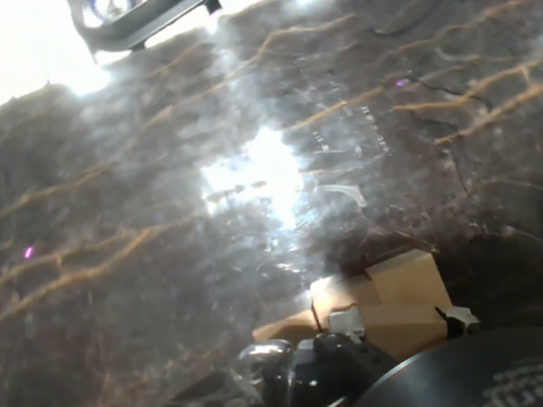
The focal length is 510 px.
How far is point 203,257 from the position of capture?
0.266 metres

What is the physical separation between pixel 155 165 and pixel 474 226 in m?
0.167

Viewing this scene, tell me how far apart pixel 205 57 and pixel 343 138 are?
8.3 cm

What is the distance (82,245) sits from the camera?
0.886ft

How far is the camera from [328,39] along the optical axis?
0.264 m

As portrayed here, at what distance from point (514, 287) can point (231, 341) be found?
0.148 metres

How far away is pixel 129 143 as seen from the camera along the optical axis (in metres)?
0.270

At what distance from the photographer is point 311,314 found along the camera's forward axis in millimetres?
233

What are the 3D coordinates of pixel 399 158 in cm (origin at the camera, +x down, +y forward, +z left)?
(-2.3, 26.0, -6.6)

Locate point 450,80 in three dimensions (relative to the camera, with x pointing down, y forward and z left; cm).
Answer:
(-6.3, 26.0, -9.3)

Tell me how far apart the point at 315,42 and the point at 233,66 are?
0.044 m

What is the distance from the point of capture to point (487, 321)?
10.06 inches

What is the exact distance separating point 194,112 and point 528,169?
17.5 centimetres

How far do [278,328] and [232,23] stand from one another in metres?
0.156

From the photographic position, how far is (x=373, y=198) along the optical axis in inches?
10.27

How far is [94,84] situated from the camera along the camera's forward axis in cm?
27.2

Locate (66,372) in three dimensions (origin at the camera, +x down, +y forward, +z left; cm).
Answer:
(8.6, 26.9, 10.4)

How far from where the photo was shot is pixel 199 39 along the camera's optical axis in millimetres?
269
